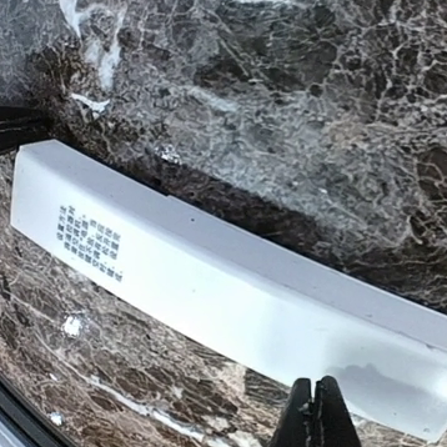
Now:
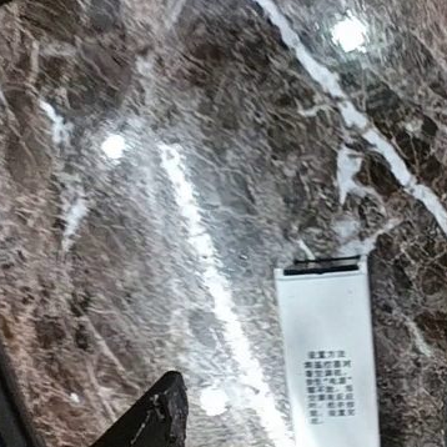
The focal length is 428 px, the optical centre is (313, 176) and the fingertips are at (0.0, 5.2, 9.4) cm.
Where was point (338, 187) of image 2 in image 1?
[71, 26]
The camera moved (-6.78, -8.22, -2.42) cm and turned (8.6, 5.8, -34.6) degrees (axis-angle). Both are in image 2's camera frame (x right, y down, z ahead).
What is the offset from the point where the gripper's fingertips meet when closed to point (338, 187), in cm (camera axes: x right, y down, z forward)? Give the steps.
Same point in image 1: (71, 26)
Lens distortion: too large to triangulate
Depth: about 15.6 cm
Right of the camera = (x - centre x) * depth / focal length = (338 - 313) * 15.6 / 428 = 0.9 cm
Down from the camera = (y - centre y) * depth / focal length = (187 - 176) * 15.6 / 428 = 0.4 cm
From the fingertips = (right, down, depth) - fingertips = (0.9, 0.4, 15.6) - (0.0, 5.2, 9.4) = (0.9, -4.8, 6.2) cm
Between the fingers? no
